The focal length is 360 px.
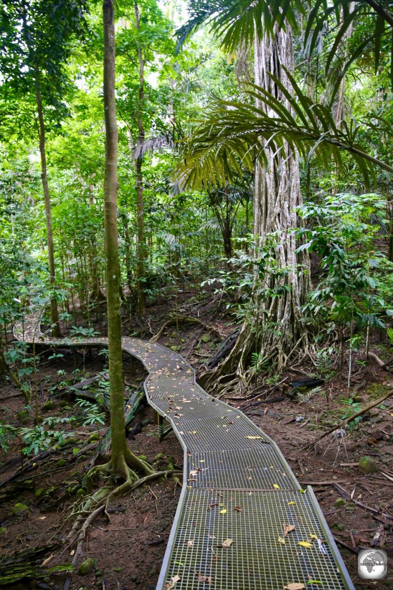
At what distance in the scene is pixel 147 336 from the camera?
942 centimetres

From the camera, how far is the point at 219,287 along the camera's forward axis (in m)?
10.2

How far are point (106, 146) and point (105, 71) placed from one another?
25.2 inches

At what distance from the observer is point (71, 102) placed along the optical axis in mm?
8133

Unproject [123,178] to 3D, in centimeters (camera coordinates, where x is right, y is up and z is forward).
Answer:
(-188, 300, 933)

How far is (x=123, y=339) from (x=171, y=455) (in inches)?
180

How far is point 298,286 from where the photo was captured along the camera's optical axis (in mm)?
5375

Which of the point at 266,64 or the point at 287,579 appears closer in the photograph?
the point at 287,579

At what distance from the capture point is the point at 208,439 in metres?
3.56

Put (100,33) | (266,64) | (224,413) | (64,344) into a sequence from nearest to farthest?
(224,413) → (266,64) → (100,33) → (64,344)

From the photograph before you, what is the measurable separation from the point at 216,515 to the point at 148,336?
23.7 ft

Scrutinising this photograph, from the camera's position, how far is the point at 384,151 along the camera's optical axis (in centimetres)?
483

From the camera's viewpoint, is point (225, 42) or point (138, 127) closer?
point (225, 42)

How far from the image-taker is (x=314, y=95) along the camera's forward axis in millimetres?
6484

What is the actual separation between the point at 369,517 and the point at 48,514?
3.03m

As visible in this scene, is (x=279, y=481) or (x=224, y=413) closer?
(x=279, y=481)

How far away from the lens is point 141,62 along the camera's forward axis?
880cm

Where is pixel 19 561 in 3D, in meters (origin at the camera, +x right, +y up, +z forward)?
(-1.26, -1.90, 2.58)

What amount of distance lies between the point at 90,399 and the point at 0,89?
5.61 metres

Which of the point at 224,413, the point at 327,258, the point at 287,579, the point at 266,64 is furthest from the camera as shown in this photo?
the point at 266,64

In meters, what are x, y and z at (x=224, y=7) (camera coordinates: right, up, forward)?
(0.17, 1.81, 2.29)

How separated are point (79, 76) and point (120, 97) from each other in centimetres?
150

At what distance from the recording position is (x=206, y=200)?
389 inches
